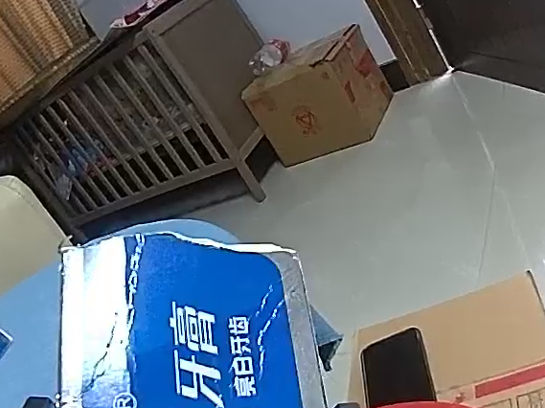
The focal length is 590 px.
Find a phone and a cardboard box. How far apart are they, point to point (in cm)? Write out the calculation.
Phone: at (397, 373), depth ≈ 56.4 cm
Cardboard box: at (317, 104), depth ≈ 218.1 cm
Gap across the image ≈ 75.4 cm
Depth gap = 218.1 − 56.4 = 161.7 cm
Straight-line distance = √(gap across the image² + depth gap²) = √(75.4² + 161.7²) = 178.4 cm
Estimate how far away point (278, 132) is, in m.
2.335
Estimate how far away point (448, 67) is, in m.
2.245
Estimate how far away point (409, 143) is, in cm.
197.0
